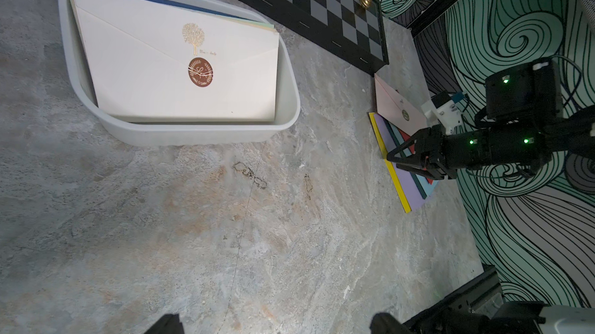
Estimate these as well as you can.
- how far left right up down to get on the cream envelope at 179,64
Reply in plain English.
- Just 111 mm to the left and 101 mm up.
- Sideways, where's the white storage box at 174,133 compared to the fingertips? Reply in plain English.
- Around 111 mm to the left.
- From the gripper's perspective, how far above or below its aim is the white storage box? Reply in plain English.
- You need 37 mm up.
